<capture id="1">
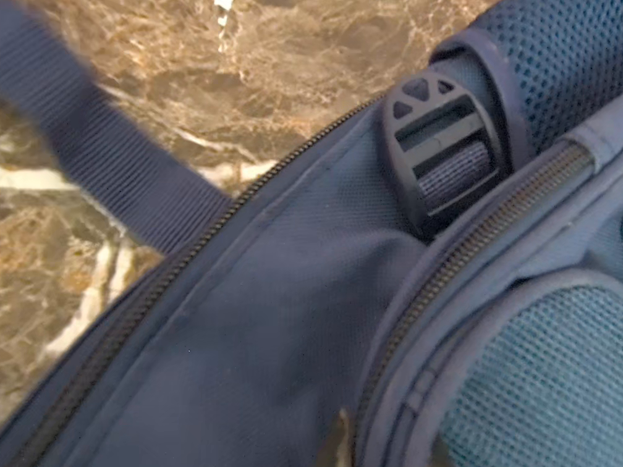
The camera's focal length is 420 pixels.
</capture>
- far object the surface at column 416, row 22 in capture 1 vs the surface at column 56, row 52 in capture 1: the surface at column 416, row 22 in capture 1
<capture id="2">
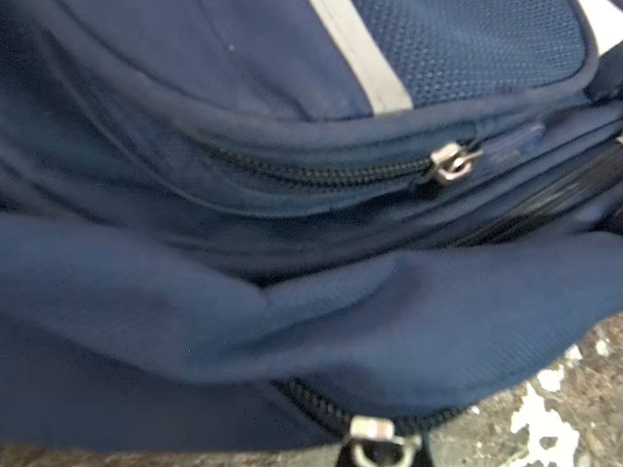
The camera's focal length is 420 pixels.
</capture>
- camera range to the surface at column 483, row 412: 17.8 centimeters
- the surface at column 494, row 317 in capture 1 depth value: 7.4 centimeters
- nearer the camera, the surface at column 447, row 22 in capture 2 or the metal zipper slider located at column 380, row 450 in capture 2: the metal zipper slider located at column 380, row 450 in capture 2
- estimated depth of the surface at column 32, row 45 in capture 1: 13.0 centimeters
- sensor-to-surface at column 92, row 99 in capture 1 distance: 13.4 centimeters
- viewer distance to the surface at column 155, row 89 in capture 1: 13.8 centimeters
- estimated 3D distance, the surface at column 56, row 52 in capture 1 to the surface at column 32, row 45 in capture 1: 0.6 centimeters
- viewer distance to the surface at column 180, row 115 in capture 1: 13.8 centimeters
